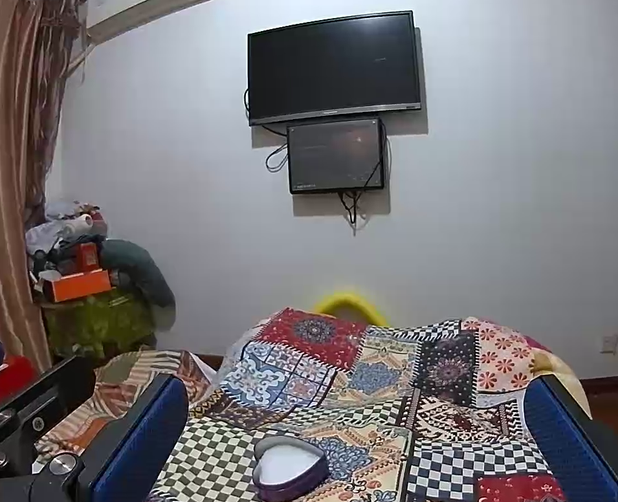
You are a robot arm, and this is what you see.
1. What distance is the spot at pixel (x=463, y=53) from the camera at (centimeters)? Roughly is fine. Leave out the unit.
143
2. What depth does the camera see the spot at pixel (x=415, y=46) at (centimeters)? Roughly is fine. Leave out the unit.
142
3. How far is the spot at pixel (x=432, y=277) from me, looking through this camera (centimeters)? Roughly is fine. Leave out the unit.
160
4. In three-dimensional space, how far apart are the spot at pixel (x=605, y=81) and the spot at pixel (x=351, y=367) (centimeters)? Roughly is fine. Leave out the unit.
158
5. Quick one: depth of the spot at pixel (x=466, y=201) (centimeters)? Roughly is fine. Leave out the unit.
152
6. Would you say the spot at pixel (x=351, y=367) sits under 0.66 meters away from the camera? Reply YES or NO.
NO
